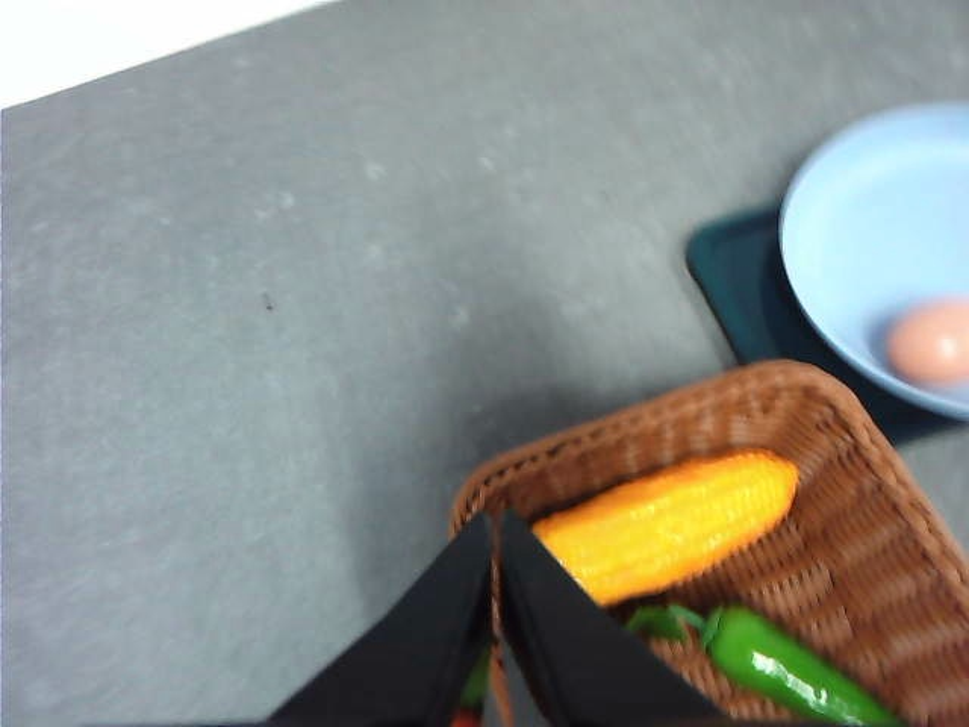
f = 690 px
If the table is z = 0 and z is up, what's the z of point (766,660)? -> 4.7 cm
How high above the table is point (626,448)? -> 5.0 cm
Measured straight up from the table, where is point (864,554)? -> 3.6 cm
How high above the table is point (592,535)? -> 6.4 cm
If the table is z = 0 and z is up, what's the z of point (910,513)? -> 6.6 cm
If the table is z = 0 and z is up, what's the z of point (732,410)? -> 5.3 cm
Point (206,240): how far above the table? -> 0.0 cm
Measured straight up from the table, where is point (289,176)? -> 0.0 cm
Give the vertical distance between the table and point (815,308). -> 2.3 cm
